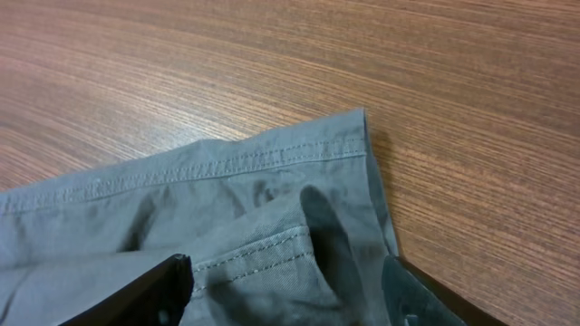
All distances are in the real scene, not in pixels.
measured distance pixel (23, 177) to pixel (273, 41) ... 0.22 m
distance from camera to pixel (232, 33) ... 0.24 m
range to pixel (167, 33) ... 0.26 m
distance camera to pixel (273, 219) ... 0.16 m
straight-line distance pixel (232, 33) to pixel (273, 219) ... 0.17 m
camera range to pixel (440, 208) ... 0.15 m
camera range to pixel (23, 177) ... 0.23 m
